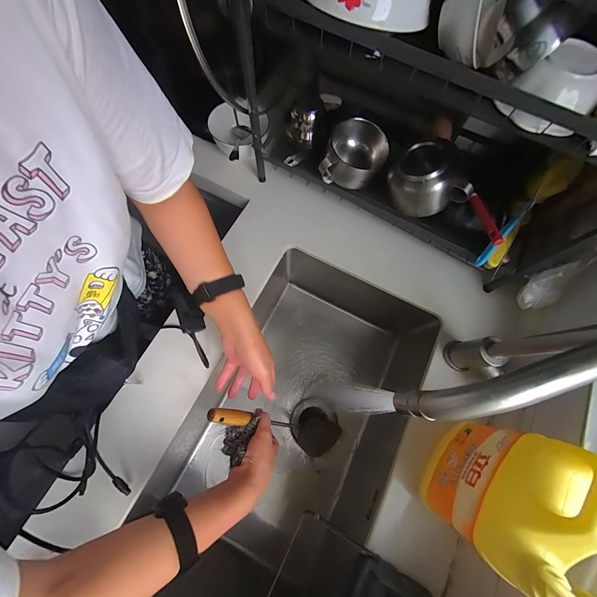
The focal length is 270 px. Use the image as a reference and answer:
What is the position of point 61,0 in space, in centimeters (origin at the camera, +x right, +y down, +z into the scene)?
(-13.4, -16.9, 15.2)

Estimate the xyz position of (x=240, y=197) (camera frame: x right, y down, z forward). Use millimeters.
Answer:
(-126, -221, 586)

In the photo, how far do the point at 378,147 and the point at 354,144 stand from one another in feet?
0.164

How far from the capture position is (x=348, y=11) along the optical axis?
0.883 ft

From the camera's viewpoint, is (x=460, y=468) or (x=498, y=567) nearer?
(x=498, y=567)

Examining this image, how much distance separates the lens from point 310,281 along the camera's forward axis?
2.363ft

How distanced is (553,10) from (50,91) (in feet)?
1.397

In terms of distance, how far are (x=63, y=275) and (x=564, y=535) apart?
51.3cm

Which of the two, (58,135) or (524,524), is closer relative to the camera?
(58,135)

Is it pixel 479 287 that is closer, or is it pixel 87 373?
pixel 87 373

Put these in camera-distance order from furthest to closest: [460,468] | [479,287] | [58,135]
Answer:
[479,287], [460,468], [58,135]

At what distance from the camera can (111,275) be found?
0.982 feet

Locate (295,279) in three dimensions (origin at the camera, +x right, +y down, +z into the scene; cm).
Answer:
(-0.9, -5.2, 74.9)

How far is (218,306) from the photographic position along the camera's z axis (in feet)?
1.220

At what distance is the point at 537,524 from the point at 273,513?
770 mm

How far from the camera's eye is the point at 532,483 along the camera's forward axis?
28.0cm

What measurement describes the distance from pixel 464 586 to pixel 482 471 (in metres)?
0.204

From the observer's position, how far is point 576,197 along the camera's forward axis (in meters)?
0.479

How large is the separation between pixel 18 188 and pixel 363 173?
442mm

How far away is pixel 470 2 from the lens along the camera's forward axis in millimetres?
266

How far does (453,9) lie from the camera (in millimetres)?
282

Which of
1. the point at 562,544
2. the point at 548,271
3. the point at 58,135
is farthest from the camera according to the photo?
the point at 548,271

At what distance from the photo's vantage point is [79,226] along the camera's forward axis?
0.784ft
